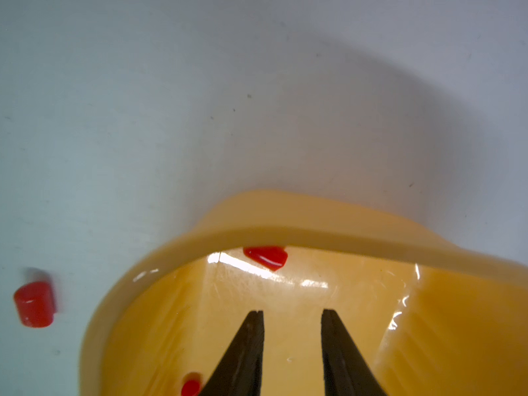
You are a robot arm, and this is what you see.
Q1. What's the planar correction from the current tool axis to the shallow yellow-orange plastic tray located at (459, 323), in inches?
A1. right by 3.5; down by 0.9

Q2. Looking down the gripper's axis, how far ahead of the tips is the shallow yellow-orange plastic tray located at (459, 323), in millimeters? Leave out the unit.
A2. 14

